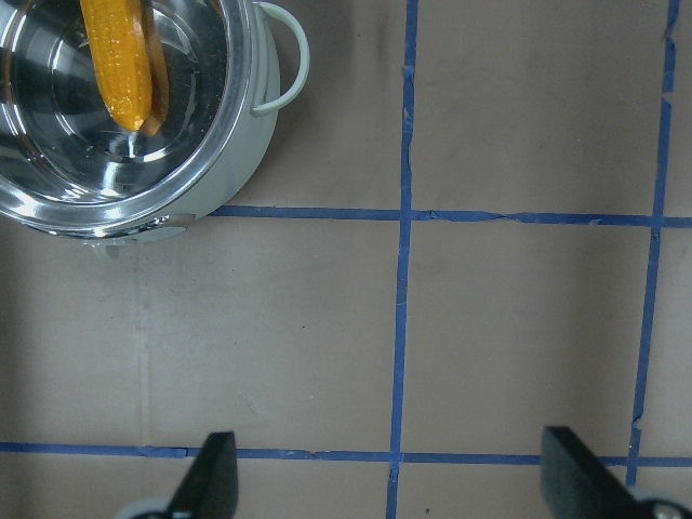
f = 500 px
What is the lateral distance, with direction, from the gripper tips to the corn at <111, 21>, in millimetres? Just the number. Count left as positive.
+186
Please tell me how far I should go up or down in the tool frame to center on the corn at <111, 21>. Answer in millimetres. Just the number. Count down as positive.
-213
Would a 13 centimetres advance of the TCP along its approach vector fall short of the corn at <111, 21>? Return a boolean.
true
